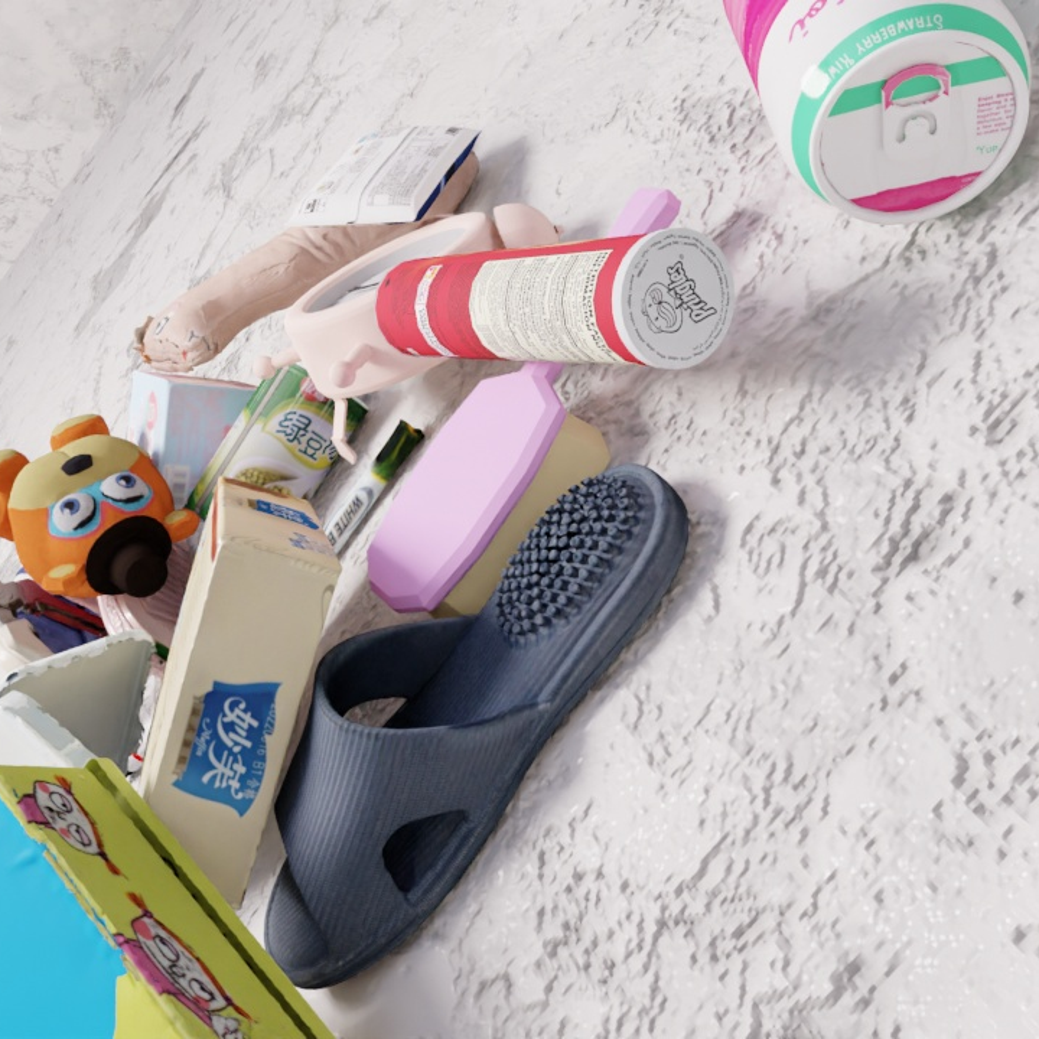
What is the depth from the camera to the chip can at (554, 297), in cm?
58.3
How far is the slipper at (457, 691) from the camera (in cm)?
54.8
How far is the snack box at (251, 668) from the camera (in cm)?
63.3
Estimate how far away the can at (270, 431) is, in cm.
83.4
